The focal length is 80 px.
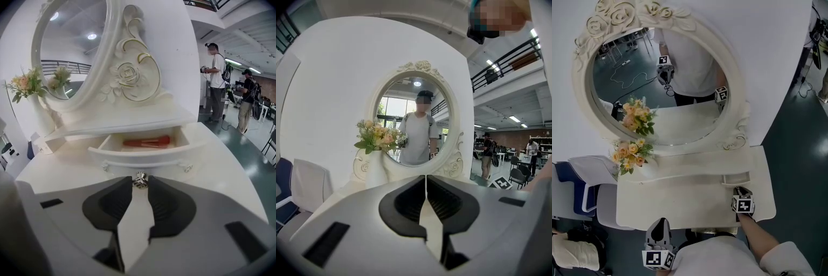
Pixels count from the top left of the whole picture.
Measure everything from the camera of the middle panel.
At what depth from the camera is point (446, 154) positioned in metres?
0.45

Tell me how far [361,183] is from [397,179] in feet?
0.67

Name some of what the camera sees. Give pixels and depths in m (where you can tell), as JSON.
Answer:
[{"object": "flowers", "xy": [378, 136], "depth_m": 0.293}, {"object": "mirror", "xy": [415, 121]}]

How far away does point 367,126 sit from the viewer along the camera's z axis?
27.7 centimetres

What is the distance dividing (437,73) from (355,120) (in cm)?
54.5

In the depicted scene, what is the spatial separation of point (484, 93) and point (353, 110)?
3.33 meters

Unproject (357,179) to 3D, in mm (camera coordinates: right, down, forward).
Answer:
(-308, 219, 377)

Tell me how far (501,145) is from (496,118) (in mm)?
2392

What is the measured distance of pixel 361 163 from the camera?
38.1 cm

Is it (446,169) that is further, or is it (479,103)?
(479,103)

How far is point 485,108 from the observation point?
7.915ft

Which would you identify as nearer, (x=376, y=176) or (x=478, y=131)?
(x=376, y=176)

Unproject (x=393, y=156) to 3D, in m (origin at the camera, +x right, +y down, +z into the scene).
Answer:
(-0.111, 0.101, 0.438)

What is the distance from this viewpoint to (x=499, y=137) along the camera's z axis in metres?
3.94

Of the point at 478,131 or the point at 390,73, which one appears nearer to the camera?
the point at 390,73

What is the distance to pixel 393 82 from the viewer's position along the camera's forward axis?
428mm

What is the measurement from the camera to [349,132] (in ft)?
1.23

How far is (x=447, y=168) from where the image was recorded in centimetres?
46.1
